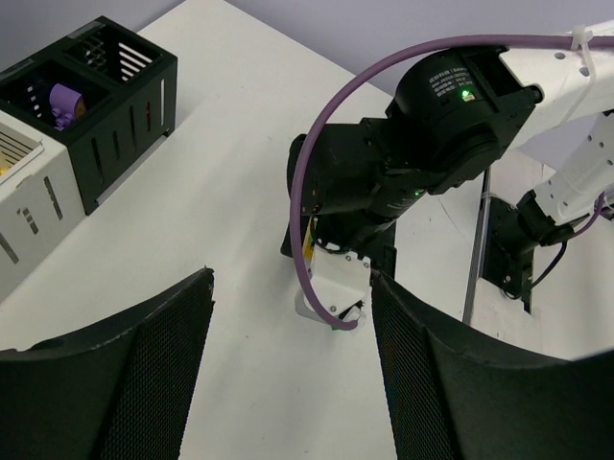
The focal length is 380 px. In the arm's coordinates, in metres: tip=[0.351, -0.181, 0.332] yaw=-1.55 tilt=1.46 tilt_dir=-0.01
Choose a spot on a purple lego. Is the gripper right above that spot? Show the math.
Purple lego: pixel (65, 99)
Spot straight below the gripper: (215, 399)
Gap right in the image ≈ -0.222 m
Gap up in the image ≈ 0.290 m
Image right, in the arm's axes = (cos(yaw), sin(yaw)) = (cos(-1.55), sin(-1.55)) = (0.021, -1.000)
Image up, in the arm's axes = (-sin(yaw), cos(yaw)) = (1.000, 0.021)
Move = gap right × image right + gap up × image up = -0.222 × (0.021, -1.000) + 0.290 × (1.000, 0.021) = (0.285, 0.228) m
Target = tip + move = (0.351, -0.181) + (0.285, 0.228) = (0.636, 0.047) m
Length of the move = √(0.285² + 0.228²) = 0.365 m
Lined up (within 0.02 m)? 0.365 ≥ 0.02, so no
